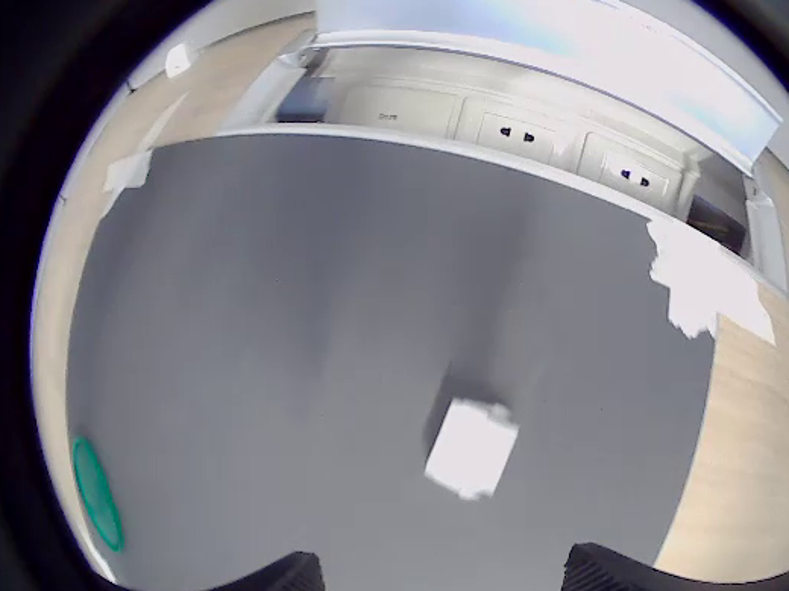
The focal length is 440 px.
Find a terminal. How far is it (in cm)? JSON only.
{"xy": [471, 449], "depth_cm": 13.7}
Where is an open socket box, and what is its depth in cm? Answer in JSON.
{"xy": [528, 120], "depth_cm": 24.8}
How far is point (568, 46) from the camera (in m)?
0.163
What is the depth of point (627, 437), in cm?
14.6
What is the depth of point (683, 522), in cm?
14.2
